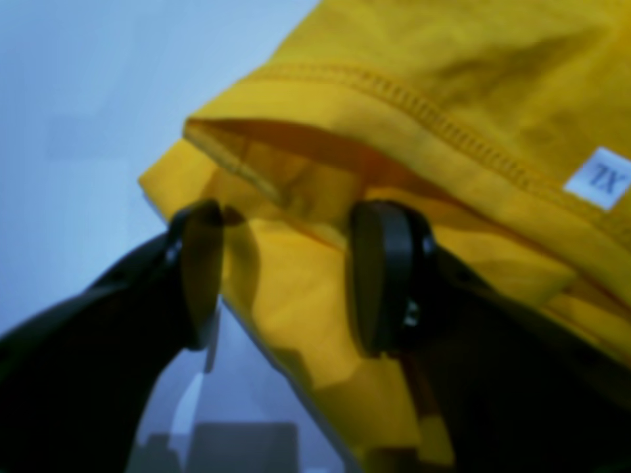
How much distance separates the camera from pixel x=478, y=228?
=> About 0.117 meters.
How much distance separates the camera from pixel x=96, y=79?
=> About 0.130 meters.
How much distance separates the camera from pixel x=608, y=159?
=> About 0.120 meters.
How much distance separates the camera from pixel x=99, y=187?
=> About 0.127 meters.
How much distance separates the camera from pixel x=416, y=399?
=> About 0.106 meters.
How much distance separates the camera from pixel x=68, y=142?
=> About 0.127 meters.
